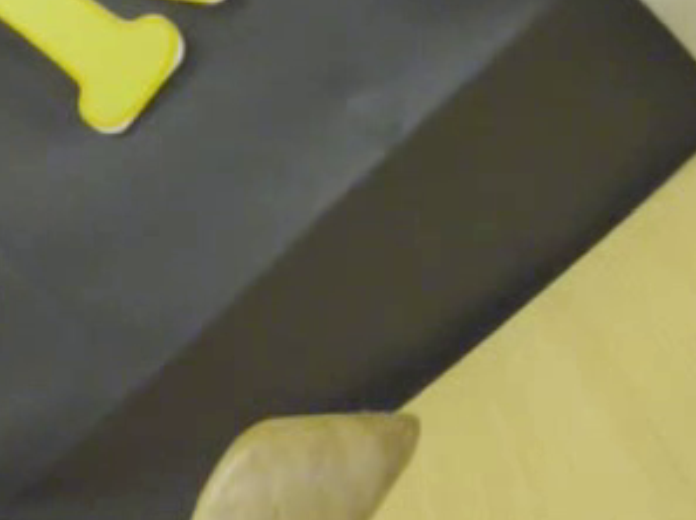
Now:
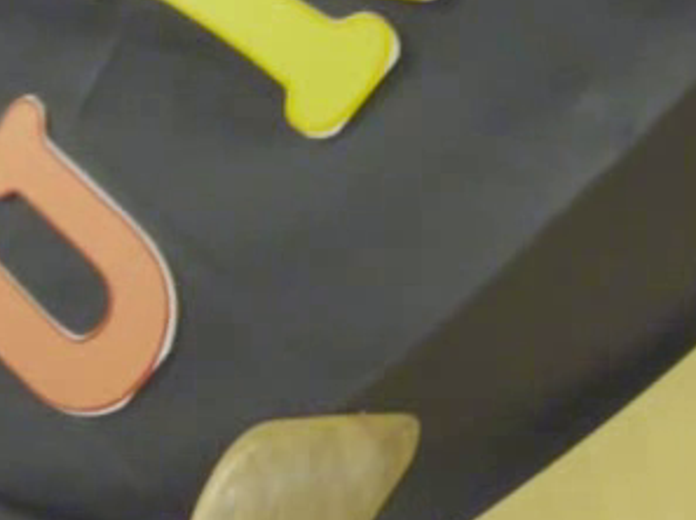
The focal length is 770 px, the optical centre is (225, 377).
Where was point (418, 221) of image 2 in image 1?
[196, 214]
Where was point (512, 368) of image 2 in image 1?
[290, 358]
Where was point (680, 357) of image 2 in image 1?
[460, 351]
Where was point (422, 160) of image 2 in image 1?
[202, 156]
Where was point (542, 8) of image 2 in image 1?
[324, 10]
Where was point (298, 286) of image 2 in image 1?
[88, 275]
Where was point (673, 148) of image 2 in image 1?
[448, 147]
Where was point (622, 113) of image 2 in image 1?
[396, 112]
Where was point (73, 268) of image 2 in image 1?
out of view
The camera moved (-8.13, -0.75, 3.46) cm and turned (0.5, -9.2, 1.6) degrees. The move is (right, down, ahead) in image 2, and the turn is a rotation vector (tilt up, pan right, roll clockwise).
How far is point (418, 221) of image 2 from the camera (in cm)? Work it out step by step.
Same point in image 1: (196, 214)
Lens distortion: too large to triangulate
Depth: about 58.9 cm
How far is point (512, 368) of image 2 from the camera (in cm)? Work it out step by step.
Same point in image 1: (290, 358)
Lens distortion: too large to triangulate
Depth: about 63.4 cm
